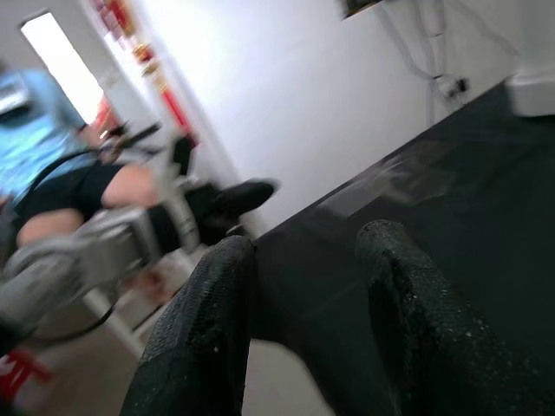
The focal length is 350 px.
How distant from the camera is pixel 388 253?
0.077 metres

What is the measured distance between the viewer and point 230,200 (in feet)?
1.032

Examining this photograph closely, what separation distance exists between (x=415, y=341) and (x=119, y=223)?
0.896ft

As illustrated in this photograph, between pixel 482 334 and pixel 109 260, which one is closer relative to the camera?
pixel 482 334

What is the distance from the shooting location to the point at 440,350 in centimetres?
5.7

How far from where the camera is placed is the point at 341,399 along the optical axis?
188 millimetres

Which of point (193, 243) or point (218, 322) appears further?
point (193, 243)

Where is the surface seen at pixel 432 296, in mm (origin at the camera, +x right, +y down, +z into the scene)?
(29, 17, 65)

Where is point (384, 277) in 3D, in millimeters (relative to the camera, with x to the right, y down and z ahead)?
(23, 15, 76)

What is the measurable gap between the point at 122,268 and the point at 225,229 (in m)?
0.089

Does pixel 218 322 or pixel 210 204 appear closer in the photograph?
pixel 218 322

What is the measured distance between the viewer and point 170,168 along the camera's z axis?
307mm

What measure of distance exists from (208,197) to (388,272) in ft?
0.833

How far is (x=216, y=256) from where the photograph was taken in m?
0.083

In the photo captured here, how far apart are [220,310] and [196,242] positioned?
0.817 ft

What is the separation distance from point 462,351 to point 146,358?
2.08 inches

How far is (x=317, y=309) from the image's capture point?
0.843 feet

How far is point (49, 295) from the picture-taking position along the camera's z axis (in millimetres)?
260

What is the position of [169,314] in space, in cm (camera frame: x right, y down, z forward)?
(-2.1, 2.1, 6.9)

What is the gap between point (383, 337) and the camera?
7.8 centimetres
